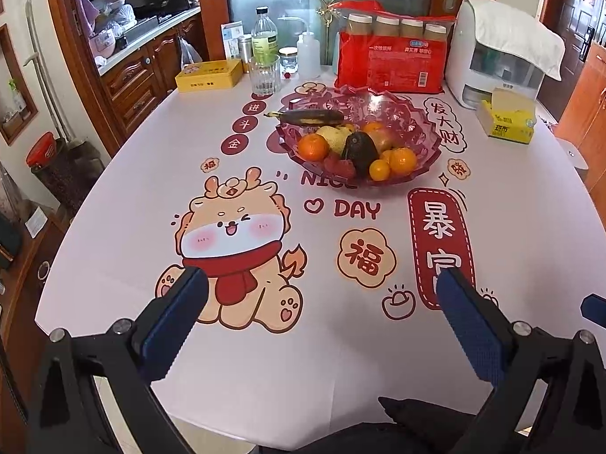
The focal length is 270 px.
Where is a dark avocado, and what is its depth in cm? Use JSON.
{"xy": [360, 151], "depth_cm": 38.6}
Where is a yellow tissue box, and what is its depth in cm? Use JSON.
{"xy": [507, 118], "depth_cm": 51.3}
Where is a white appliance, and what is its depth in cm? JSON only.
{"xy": [498, 56], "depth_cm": 49.6}
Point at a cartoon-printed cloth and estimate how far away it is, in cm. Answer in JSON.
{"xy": [233, 228], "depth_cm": 39.0}
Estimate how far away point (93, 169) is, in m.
1.194
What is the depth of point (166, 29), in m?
1.398
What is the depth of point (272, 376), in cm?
25.6
